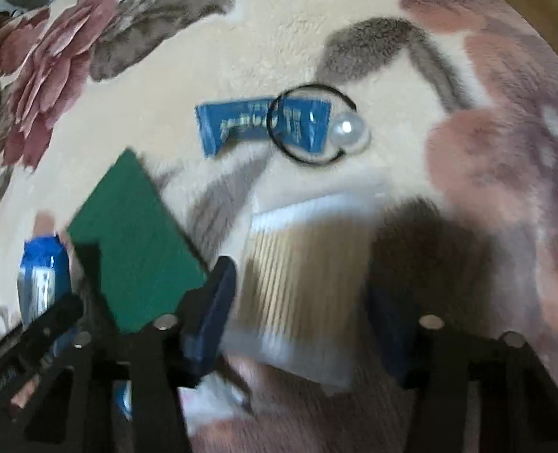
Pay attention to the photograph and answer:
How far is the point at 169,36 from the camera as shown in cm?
24.8

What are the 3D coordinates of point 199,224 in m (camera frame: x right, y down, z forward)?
(-0.049, -0.001, 0.180)

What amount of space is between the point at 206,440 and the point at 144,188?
0.573ft

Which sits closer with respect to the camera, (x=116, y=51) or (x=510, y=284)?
(x=510, y=284)

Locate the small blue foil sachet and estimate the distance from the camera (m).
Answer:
[251,124], 0.163 m

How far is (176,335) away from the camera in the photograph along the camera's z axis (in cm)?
7.9

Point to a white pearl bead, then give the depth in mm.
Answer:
(349,132), 151 mm

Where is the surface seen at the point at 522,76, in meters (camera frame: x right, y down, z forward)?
(0.152, -0.089, 0.118)

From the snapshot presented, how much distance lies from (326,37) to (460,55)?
0.094 m

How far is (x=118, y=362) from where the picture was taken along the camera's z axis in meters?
0.069

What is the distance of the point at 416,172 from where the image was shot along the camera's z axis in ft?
0.465

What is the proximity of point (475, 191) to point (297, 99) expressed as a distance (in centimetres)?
11.6

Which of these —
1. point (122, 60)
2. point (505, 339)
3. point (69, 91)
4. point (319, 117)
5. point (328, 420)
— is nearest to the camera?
point (505, 339)

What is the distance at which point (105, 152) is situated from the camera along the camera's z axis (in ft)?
0.820

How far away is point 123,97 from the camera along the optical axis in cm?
26.3

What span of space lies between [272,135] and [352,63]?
2.89 inches

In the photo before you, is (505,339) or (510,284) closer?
(505,339)

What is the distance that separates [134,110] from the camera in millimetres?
243

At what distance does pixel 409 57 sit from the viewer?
0.496 ft
